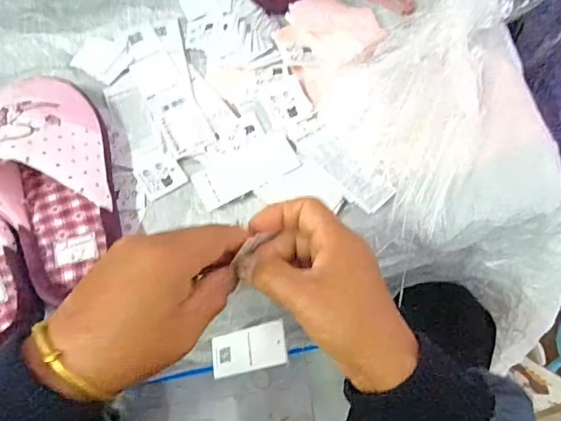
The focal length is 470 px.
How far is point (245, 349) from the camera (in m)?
0.494
